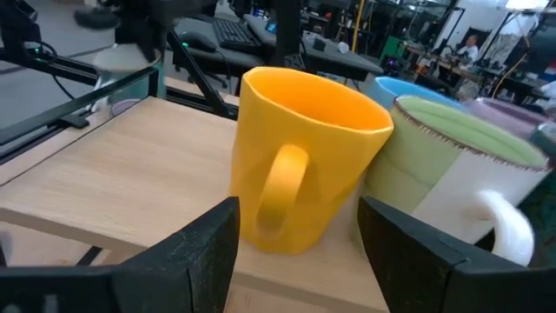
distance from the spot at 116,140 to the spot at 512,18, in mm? 5010 mm
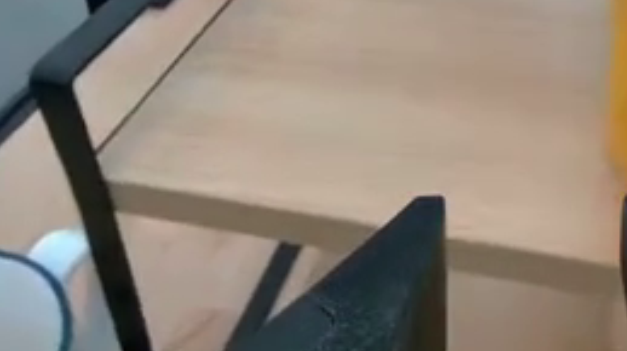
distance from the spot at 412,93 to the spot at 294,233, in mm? 58 mm
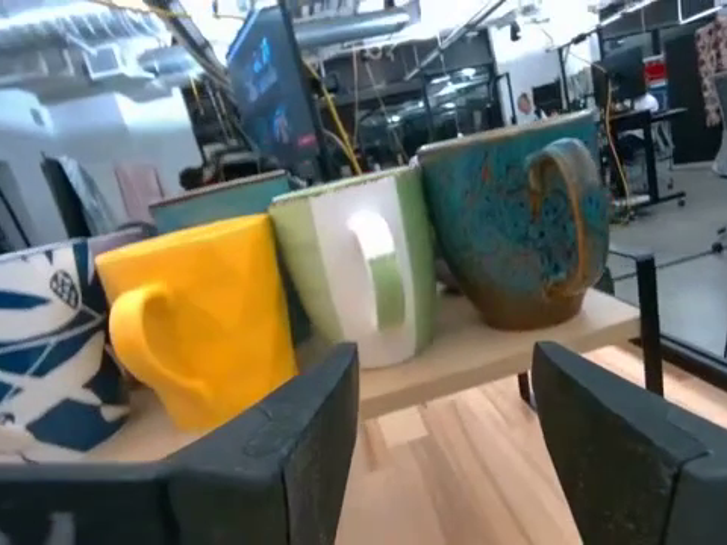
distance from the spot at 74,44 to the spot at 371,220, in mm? 4850 mm
